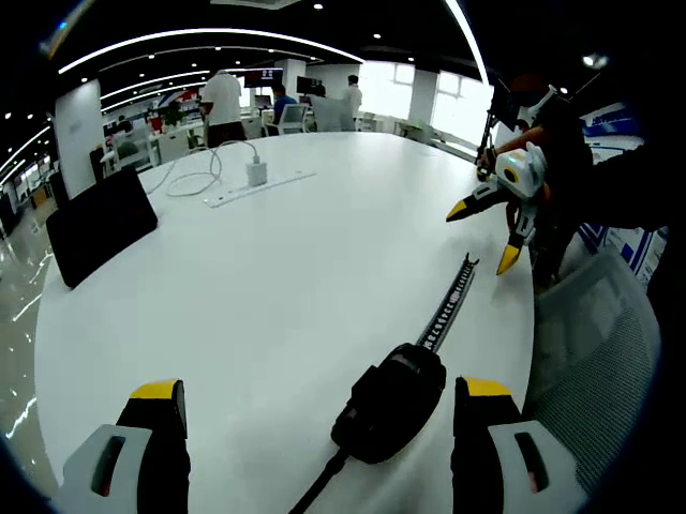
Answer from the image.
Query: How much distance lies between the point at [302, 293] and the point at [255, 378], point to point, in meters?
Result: 0.113
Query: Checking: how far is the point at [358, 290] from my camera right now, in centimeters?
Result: 27.3
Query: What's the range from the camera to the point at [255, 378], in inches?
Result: 7.2
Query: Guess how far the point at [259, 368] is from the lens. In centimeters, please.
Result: 19.0
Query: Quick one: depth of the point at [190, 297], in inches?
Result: 9.5
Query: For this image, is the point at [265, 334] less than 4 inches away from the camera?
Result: No.
